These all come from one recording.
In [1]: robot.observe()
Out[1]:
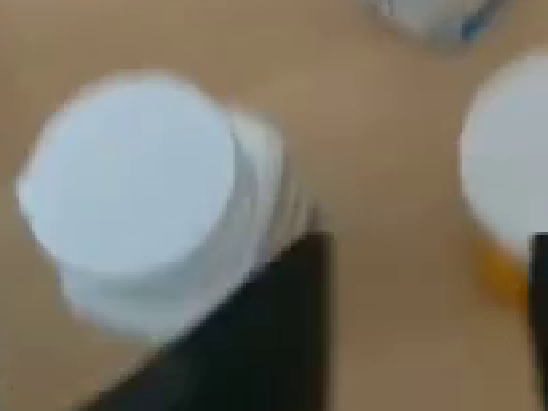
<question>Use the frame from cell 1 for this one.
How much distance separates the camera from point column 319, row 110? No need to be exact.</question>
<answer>The camera is 24 centimetres from point column 319, row 110.</answer>
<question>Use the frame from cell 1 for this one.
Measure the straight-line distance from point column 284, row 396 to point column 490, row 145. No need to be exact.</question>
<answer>I get 10 centimetres.</answer>
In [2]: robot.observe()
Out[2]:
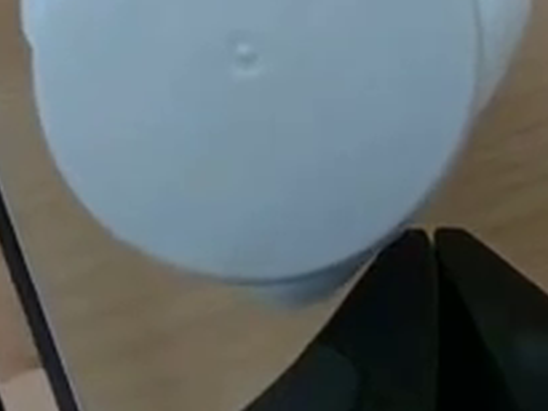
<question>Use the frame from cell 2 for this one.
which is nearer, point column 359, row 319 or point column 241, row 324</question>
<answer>Point column 359, row 319 is nearer.</answer>
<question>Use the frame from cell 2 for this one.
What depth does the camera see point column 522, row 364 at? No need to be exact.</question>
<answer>Looks like 7 centimetres.</answer>
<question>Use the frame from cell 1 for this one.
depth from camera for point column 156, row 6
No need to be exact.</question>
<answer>It's roughly 27 centimetres from the lens.</answer>
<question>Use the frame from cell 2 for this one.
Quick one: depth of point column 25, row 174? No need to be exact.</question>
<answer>Approximately 18 centimetres.</answer>
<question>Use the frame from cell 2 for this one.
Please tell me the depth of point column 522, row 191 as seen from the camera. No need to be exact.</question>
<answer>Close to 15 centimetres.</answer>
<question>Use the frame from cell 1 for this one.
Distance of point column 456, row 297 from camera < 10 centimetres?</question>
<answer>no</answer>
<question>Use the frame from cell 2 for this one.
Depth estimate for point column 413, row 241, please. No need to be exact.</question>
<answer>Looks like 10 centimetres.</answer>
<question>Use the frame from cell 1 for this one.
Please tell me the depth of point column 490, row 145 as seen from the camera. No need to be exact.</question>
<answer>It's about 16 centimetres away.</answer>
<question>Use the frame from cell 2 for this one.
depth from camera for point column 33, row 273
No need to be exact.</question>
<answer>Depth: 18 centimetres.</answer>
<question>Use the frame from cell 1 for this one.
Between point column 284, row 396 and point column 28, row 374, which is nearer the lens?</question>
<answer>Point column 284, row 396 is the nearer one.</answer>
